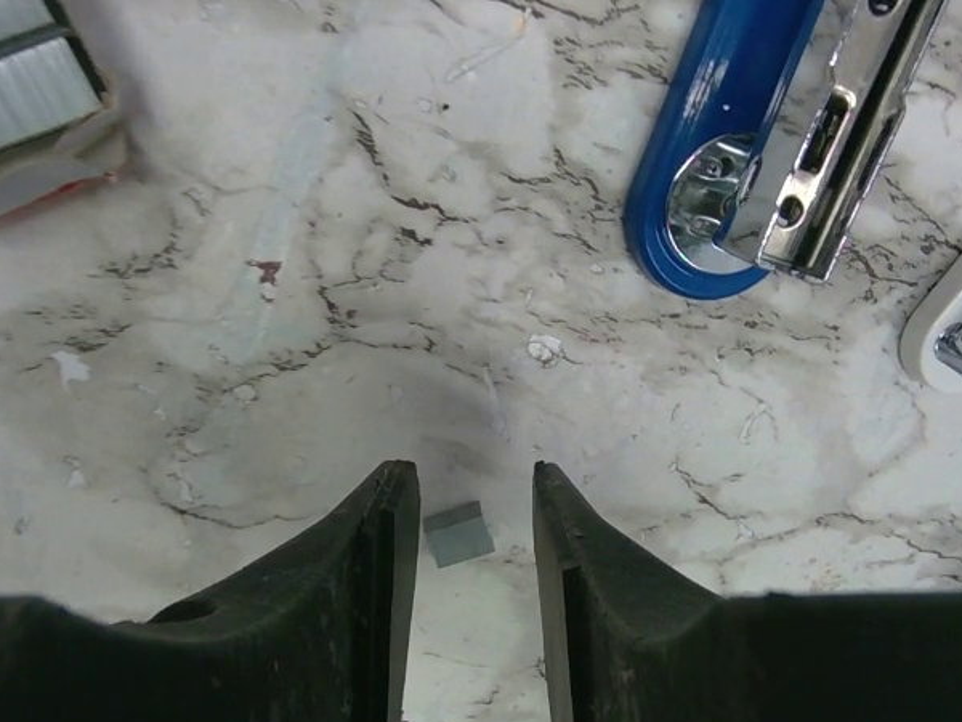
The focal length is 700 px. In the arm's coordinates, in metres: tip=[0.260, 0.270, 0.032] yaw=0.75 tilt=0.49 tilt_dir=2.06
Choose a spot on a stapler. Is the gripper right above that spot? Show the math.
Stapler: pixel (784, 103)
Going straight down, the gripper lands at: (466, 438)
Error right in the picture ~ 0.055 m
Error up in the picture ~ 0.073 m
Picture right, in the arm's axes = (cos(yaw), sin(yaw)) = (cos(0.75), sin(0.75)) = (0.732, 0.682)
Picture up, in the arm's axes = (-sin(yaw), cos(yaw)) = (-0.682, 0.732)
Move = error right * picture right + error up * picture up = 0.055 * (0.732, 0.682) + 0.073 * (-0.682, 0.732) = (-0.010, 0.091) m
New position = tip + move = (0.260, 0.270) + (-0.010, 0.091) = (0.250, 0.361) m
Distance to move = sqrt((-0.010)**2 + 0.091**2) = 0.092 m
Lined up (within 0.02 m)? 0.092 >= 0.02, so no
